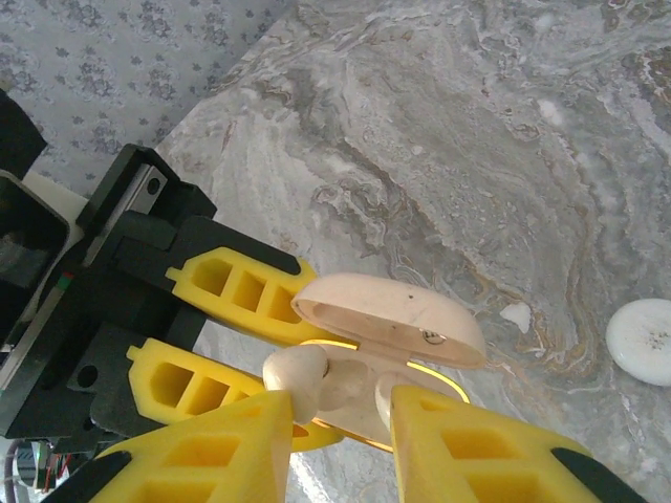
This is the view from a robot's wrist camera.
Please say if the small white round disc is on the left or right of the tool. Right.
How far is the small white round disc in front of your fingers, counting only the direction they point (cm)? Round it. 12 cm.
